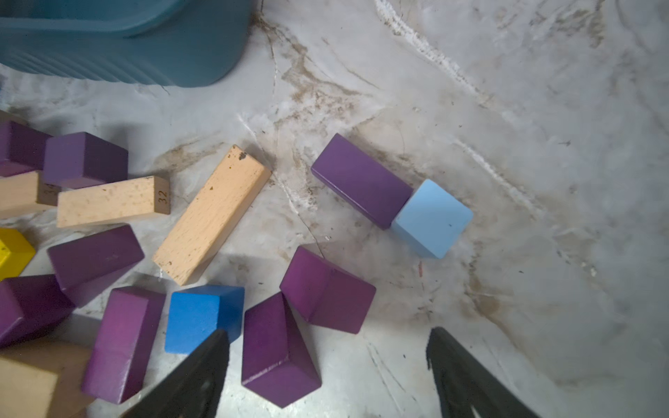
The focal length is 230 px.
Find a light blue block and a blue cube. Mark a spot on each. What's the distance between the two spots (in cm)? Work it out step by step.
Light blue block: at (433, 218), depth ~ 12.5 cm
Blue cube: at (205, 308), depth ~ 13.1 cm
Gap across the image ~ 13.3 cm
Depth gap = 13.1 - 12.5 = 0.6 cm
Total distance = sqrt(gap across the image**2 + depth gap**2) = sqrt(13.3**2 + 0.6**2) = 13.3 cm
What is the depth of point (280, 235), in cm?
16.2
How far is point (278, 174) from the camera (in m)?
0.169
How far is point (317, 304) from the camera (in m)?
0.126
